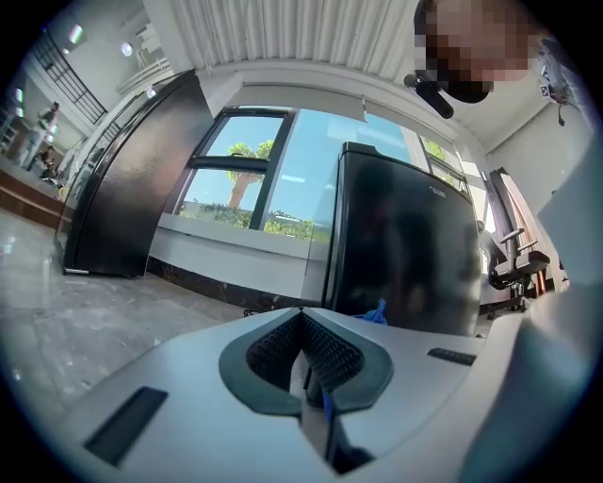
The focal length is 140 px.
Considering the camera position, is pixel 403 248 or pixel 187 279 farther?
pixel 187 279

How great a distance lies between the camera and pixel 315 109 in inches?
50.66

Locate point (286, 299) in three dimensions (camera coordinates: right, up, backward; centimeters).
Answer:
(-6.2, -29.6, -65.8)

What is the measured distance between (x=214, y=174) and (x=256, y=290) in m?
1.249

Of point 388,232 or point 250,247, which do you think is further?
point 250,247

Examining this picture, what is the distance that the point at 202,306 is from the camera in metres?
0.517

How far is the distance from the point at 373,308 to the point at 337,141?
1.922m

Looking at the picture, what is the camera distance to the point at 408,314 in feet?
0.576

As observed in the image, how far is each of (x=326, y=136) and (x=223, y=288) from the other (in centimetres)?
190.4

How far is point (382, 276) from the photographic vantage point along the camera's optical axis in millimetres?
187

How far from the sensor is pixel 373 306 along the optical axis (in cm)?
17.8

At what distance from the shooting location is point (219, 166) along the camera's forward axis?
3.962 ft

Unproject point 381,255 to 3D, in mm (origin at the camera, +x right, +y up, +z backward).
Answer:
(121, -25, -194)

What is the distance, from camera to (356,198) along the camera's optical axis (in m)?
0.214

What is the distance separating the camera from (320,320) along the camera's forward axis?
90 mm

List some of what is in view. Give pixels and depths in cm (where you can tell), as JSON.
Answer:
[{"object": "tall black cabinet", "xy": [131, 188]}, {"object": "fridge", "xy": [404, 236], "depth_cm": 20.0}, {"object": "window", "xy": [253, 179]}]

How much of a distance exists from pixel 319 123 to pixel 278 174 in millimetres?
1177

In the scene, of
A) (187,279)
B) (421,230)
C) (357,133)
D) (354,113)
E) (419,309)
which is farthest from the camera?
(357,133)
